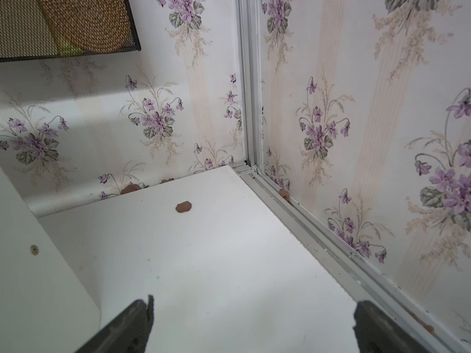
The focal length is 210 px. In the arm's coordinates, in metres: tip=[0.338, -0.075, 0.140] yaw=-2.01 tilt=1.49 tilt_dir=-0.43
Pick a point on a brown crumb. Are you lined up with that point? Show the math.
Brown crumb: at (183, 207)
Where the gripper would land if it went straight down: below the picture
Gap right in the picture ≈ -0.133 m
Gap up in the picture ≈ 0.272 m
Picture right, in the arm's axes = (cos(yaw), sin(yaw)) = (cos(-2.01), sin(-2.01)) = (-0.425, -0.905)
Picture up, in the arm's axes = (-sin(yaw), cos(yaw)) = (0.905, -0.425)
Move = gap right × picture right + gap up × picture up = -0.133 × (-0.425, -0.905) + 0.272 × (0.905, -0.425) = (0.303, 0.005) m
New position = tip + move = (0.338, -0.075) + (0.303, 0.005) = (0.641, -0.070) m
Length of the move = √(0.303² + 0.005²) = 0.303 m
Lined up (within 0.02 m)? 0.303 ≥ 0.02, so no
